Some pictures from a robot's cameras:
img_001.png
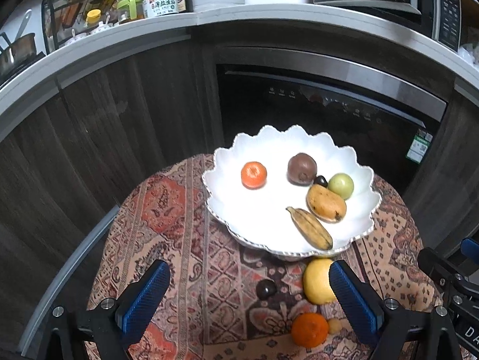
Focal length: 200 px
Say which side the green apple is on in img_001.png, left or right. right
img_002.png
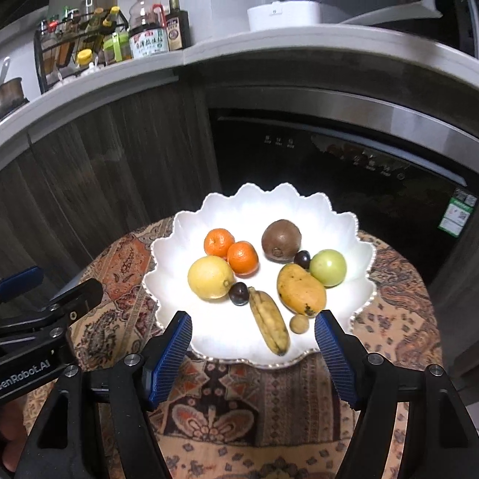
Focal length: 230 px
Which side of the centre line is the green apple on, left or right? right
